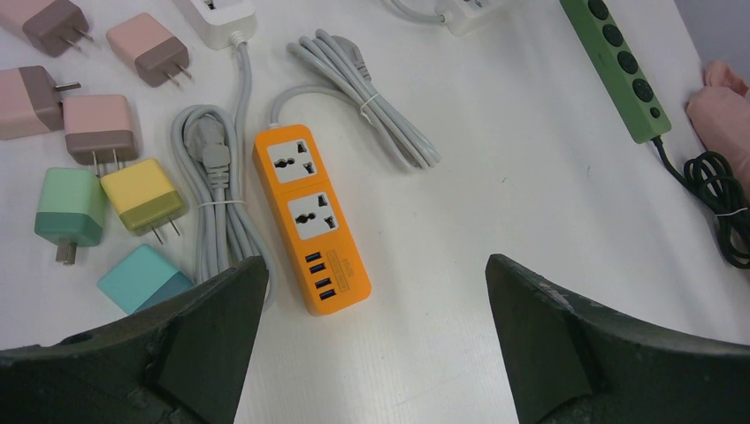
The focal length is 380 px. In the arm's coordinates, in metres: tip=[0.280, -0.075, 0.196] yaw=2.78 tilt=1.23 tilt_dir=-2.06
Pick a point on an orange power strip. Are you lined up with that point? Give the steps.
Orange power strip: at (310, 221)
Going straight down, the gripper lands at: (311, 301)
Offset right in the image: about -0.005 m
Offset up in the image: about 0.063 m
Image right, in the arm's axes = (cos(yaw), sin(yaw)) = (cos(2.78), sin(2.78)) = (-0.935, 0.354)
Image up, in the arm's axes = (-sin(yaw), cos(yaw)) = (-0.354, -0.935)
Move = offset right * image right + offset up * image up = -0.005 * (-0.935, 0.354) + 0.063 * (-0.354, -0.935) = (-0.018, -0.061) m
New position = tip + move = (0.280, -0.075) + (-0.018, -0.061) = (0.262, -0.136) m
Distance to move = sqrt((-0.018)^2 + (-0.061)^2) = 0.064 m
Lined up (within 0.02 m)? 0.064 >= 0.02, so no
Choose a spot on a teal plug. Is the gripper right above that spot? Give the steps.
Teal plug: at (69, 224)
Going straight down, the gripper lands at: (311, 301)
Offset right in the image: about -0.160 m
Offset up in the image: about 0.042 m
Image right, in the arm's axes = (cos(yaw), sin(yaw)) = (cos(2.78), sin(2.78)) = (-0.935, 0.354)
Image up, in the arm's axes = (-sin(yaw), cos(yaw)) = (-0.354, -0.935)
Move = offset right * image right + offset up * image up = -0.160 * (-0.935, 0.354) + 0.042 * (-0.354, -0.935) = (0.135, -0.096) m
New position = tip + move = (0.280, -0.075) + (0.135, -0.096) = (0.415, -0.171) m
Distance to move = sqrt(0.135^2 + (-0.096)^2) = 0.166 m
Lined up (within 0.02 m)? 0.166 >= 0.02, so no
